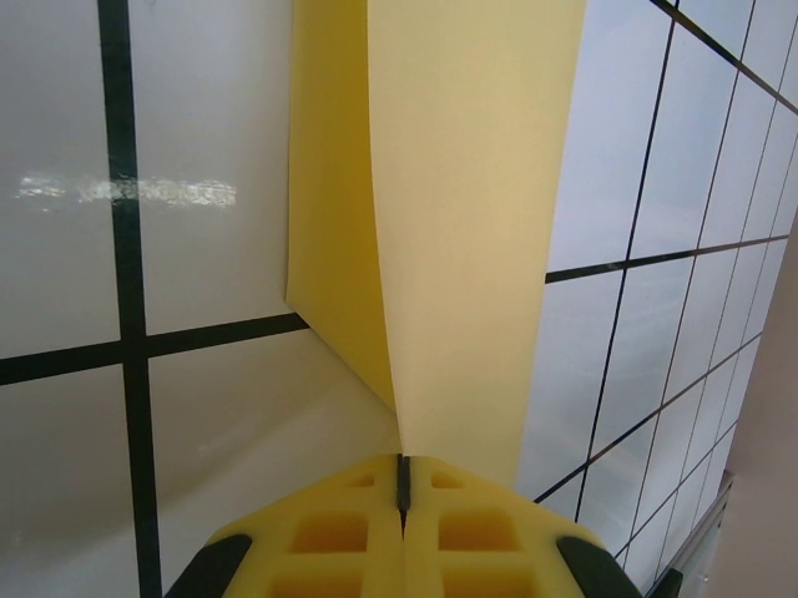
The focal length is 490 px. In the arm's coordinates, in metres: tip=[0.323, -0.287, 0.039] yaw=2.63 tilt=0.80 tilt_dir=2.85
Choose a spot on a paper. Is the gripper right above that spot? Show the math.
Paper: at (461, 224)
Where the gripper would land: (314, 424)
Error right in the image ≈ 0.048 m
Error up in the image ≈ 0.042 m
Image right, in the arm's axes = (cos(yaw), sin(yaw)) = (cos(2.63), sin(2.63)) = (-0.872, 0.490)
Image up, in the arm's axes = (-sin(yaw), cos(yaw)) = (-0.490, -0.872)
Move = error right × image right + error up × image up = 0.048 × (-0.872, 0.490) + 0.042 × (-0.490, -0.872) = (-0.062, -0.013) m
Goal = tip + move = (0.323, -0.287) + (-0.062, -0.013) = (0.261, -0.300) m
Length of the move = √((-0.062)² + (-0.013)²) = 0.063 m
Lined up (within 0.02 m)? 0.063 ≥ 0.02, so no
